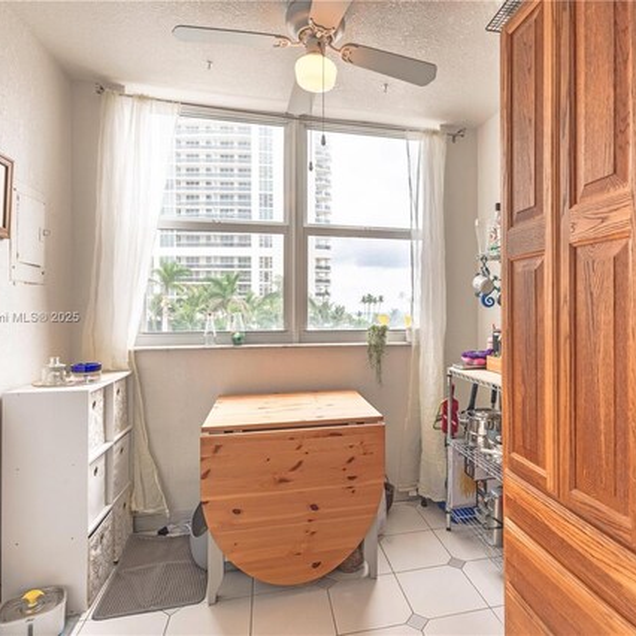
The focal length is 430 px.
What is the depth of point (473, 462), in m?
2.161
